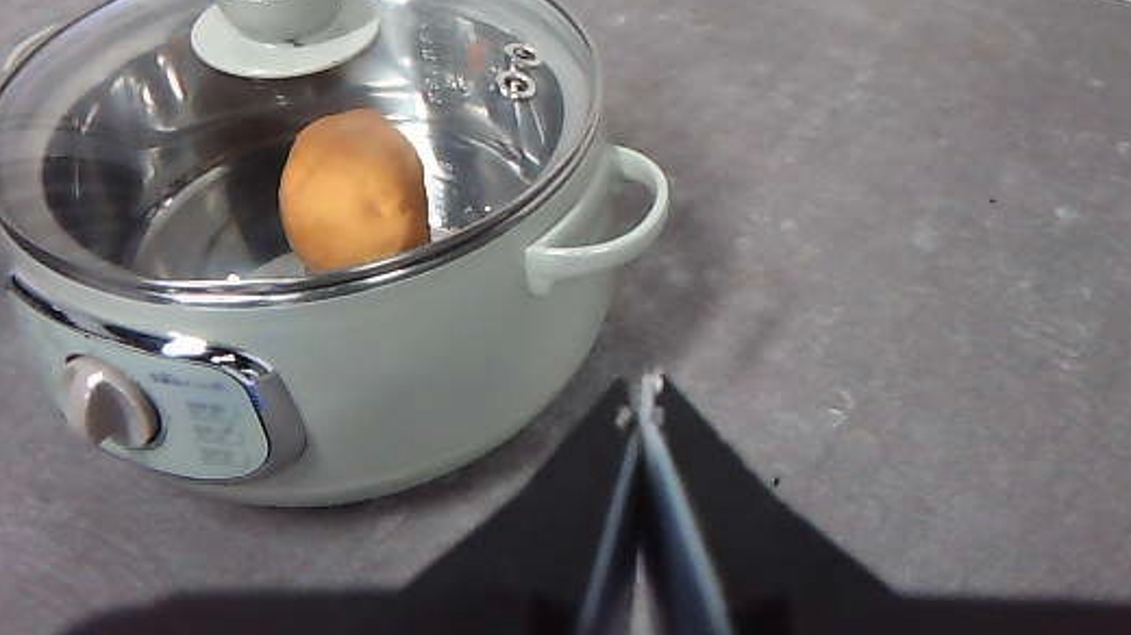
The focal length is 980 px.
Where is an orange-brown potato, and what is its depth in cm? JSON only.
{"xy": [351, 179], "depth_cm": 40.9}
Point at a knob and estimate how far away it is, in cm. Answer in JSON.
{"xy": [109, 407], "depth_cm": 33.8}
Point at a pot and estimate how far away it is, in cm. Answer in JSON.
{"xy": [225, 368], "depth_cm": 32.8}
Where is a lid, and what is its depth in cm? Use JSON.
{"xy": [133, 142], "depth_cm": 44.1}
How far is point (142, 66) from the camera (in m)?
0.444
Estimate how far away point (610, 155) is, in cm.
40.1
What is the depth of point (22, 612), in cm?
37.3
